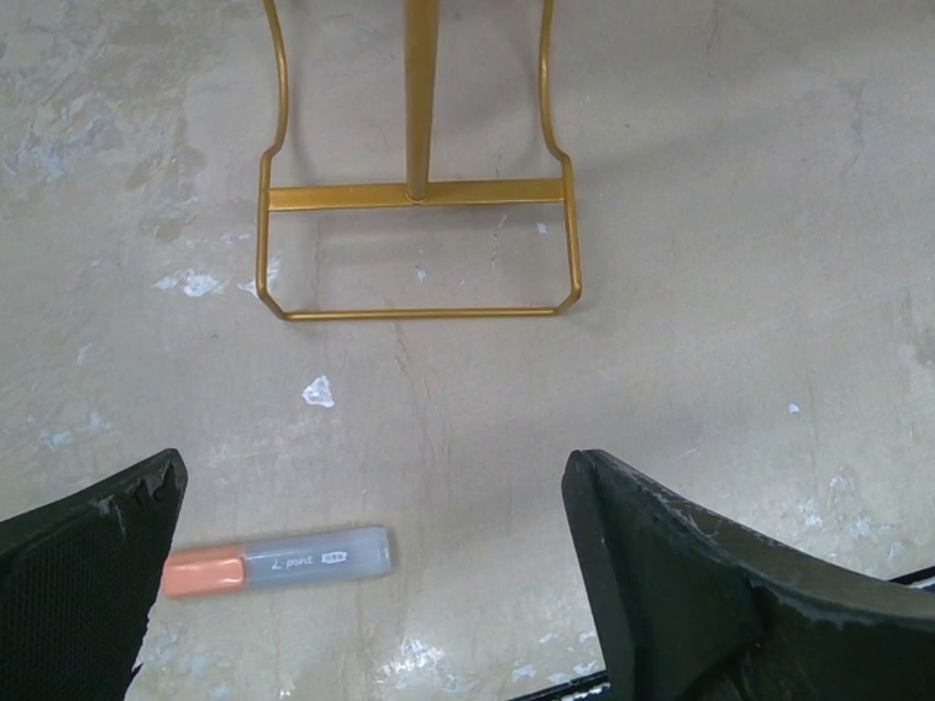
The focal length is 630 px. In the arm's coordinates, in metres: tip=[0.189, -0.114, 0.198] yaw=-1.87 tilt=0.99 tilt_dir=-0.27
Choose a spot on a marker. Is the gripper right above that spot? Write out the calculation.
Marker: at (335, 555)
Where the gripper would land: (417, 461)
Error right in the picture ~ -0.040 m
Error up in the picture ~ -0.047 m
Picture right, in the arm's axes = (cos(yaw), sin(yaw)) = (cos(-1.87), sin(-1.87)) = (-0.295, -0.956)
Picture up, in the arm's axes = (-sin(yaw), cos(yaw)) = (0.956, -0.295)
Move = error right * picture right + error up * picture up = -0.040 * (-0.295, -0.956) + (-0.047) * (0.956, -0.295) = (-0.033, 0.052) m
Target = tip + move = (0.189, -0.114) + (-0.033, 0.052) = (0.156, -0.062) m
Length of the move = sqrt((-0.033)**2 + 0.052**2) = 0.062 m
Lined up (within 0.02 m)? 0.062 >= 0.02, so no
